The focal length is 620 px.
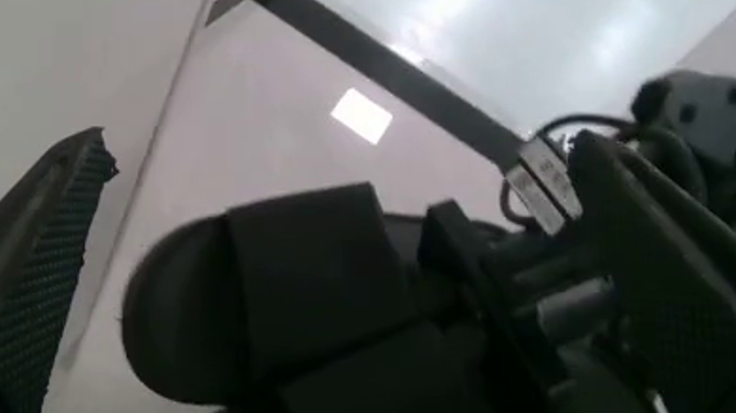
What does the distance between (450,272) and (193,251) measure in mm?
124

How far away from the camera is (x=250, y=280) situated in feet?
0.885

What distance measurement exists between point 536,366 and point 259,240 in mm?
134

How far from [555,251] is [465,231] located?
0.044 metres

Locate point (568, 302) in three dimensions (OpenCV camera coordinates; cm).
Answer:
(8.8, 4.2, 28.8)

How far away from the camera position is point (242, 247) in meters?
0.275

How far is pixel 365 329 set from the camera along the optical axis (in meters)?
0.279

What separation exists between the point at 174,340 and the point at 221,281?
33 millimetres

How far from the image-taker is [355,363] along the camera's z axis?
0.890 ft

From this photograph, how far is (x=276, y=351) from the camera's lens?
0.263 meters

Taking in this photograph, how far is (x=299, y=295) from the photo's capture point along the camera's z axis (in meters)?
0.273

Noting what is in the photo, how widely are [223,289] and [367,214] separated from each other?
0.076 metres

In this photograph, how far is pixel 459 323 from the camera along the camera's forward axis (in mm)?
301

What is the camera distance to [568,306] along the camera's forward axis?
0.288 m

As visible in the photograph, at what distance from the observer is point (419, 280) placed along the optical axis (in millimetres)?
312

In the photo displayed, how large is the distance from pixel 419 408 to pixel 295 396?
5.3 centimetres

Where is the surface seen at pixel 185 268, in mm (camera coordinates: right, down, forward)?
(-84, 29, 275)

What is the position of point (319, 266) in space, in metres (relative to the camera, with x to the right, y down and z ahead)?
(-0.023, 0.027, 0.280)
